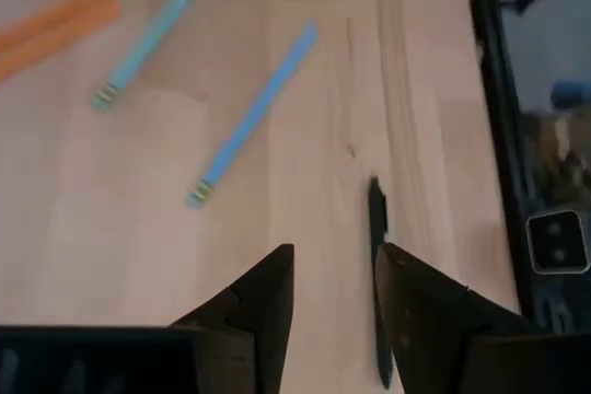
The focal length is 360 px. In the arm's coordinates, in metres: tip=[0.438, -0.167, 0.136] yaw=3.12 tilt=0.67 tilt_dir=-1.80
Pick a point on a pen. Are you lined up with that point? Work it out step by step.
Pen: at (378, 234)
Spot straight below the gripper: (287, 289)
Error right in the picture ≈ 0.064 m
Error up in the picture ≈ 0.038 m
Picture right, in the arm's axes = (cos(yaw), sin(yaw)) = (cos(3.12), sin(3.12)) = (-1.000, 0.022)
Picture up, in the arm's axes = (-sin(yaw), cos(yaw)) = (-0.022, -1.000)
Move = error right * picture right + error up * picture up = 0.064 * (-1.000, 0.022) + 0.038 * (-0.022, -1.000) = (-0.065, -0.037) m
New position = tip + move = (0.438, -0.167) + (-0.065, -0.037) = (0.373, -0.204) m
Distance to move = sqrt((-0.065)^2 + (-0.037)^2) = 0.075 m
Lined up (within 0.02 m)? 0.075 >= 0.02, so no
